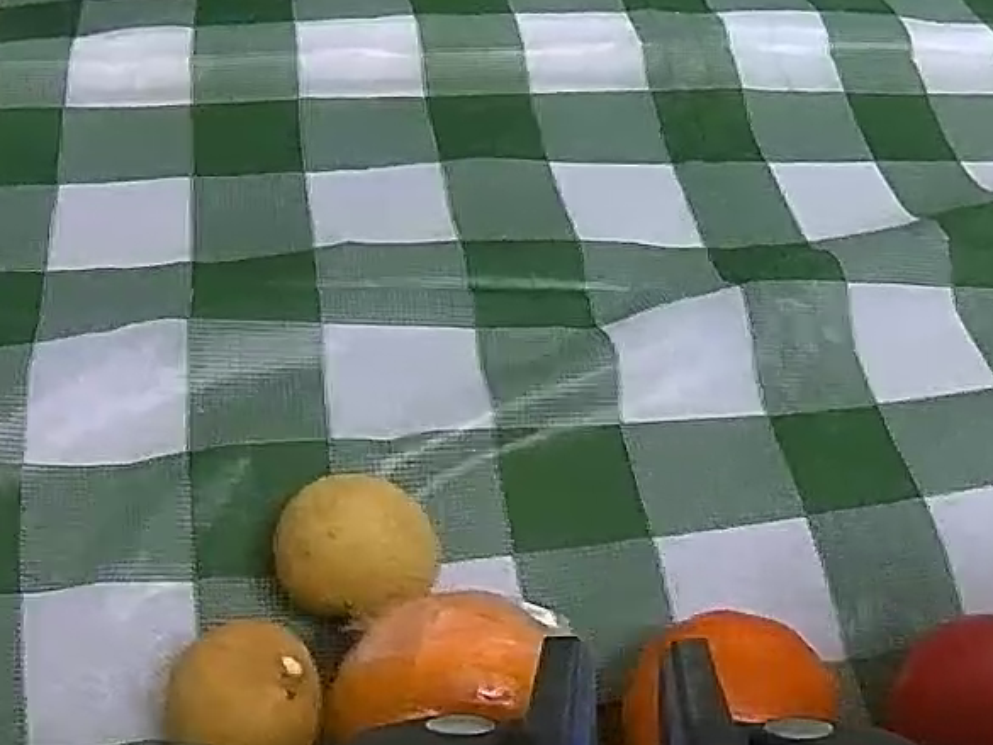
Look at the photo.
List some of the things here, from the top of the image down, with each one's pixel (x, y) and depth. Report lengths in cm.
1. yellow potato: [345, 545], 21.0 cm
2. orange fruit: [426, 655], 18.6 cm

